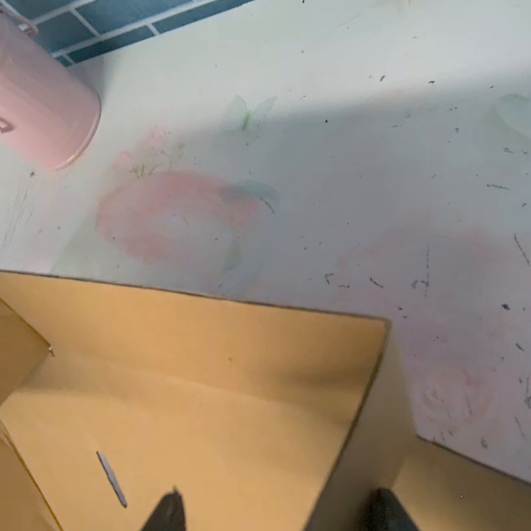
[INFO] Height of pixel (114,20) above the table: 19 mm
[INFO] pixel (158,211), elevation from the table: 0 mm
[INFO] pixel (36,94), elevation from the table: 65 mm
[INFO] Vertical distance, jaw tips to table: 166 mm
